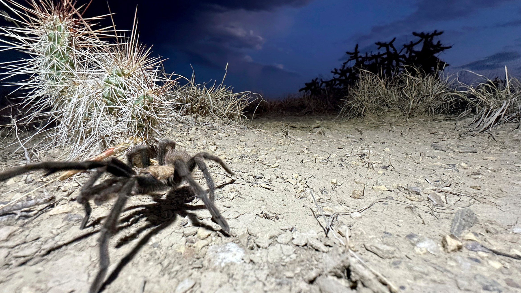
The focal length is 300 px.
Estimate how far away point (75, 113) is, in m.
0.373
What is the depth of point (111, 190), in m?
0.249
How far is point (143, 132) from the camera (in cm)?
39.1
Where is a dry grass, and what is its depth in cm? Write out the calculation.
Pixel: (399, 95)
Edges: (347, 98), (453, 94)
Apparent size = √((453 − 347)² + (98 − 94)²) = 106 px
Real size ≈ 27.0 cm
Depth = focal length × real size ÷ apparent size = 300 × 27.0 ÷ 106 = 76.4 cm
